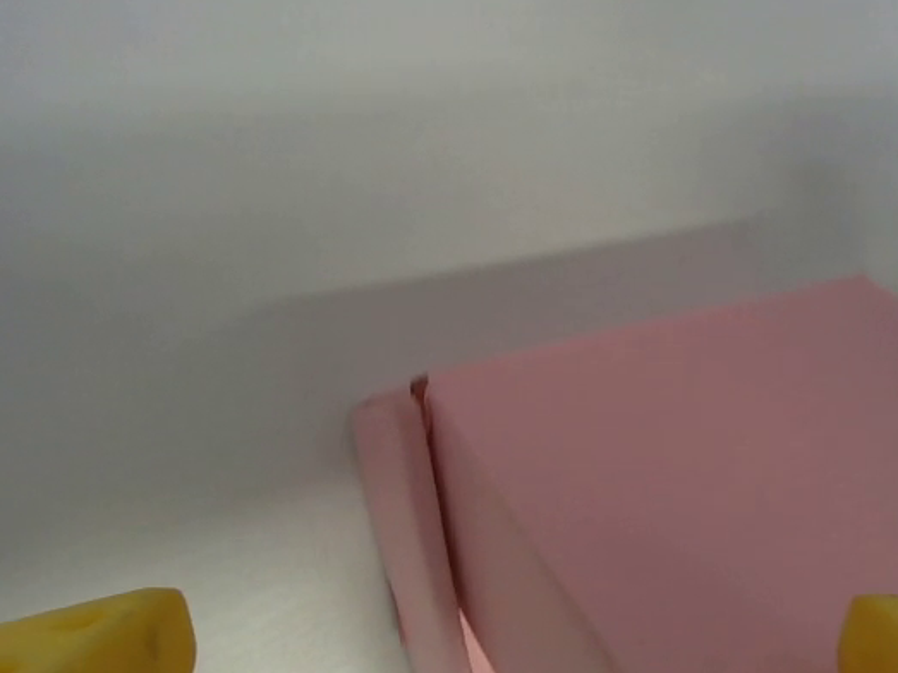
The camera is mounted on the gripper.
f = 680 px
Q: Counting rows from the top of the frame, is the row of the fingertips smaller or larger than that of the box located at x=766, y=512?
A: larger
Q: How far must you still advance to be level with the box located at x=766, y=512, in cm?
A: 2.9 cm
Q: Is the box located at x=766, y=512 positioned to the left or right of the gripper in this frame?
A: right
